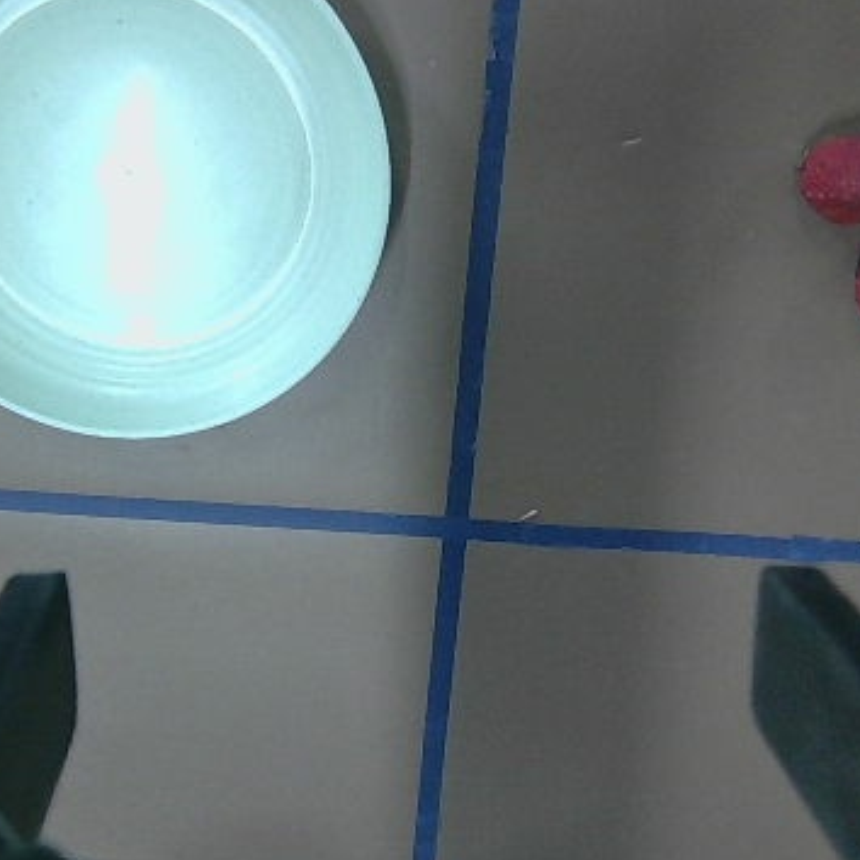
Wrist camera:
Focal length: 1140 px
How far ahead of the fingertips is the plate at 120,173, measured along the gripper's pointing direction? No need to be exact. Roughly 11 in ahead of the tips.
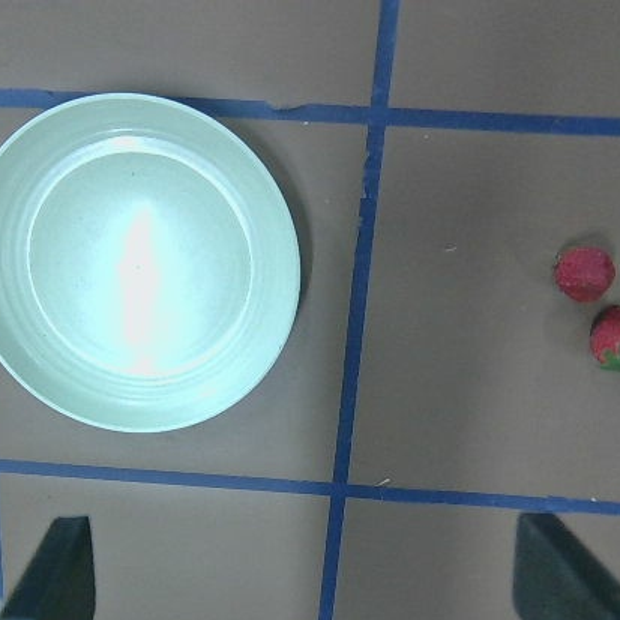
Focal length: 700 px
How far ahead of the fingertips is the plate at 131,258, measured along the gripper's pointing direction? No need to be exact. Roughly 11 in ahead of the tips.
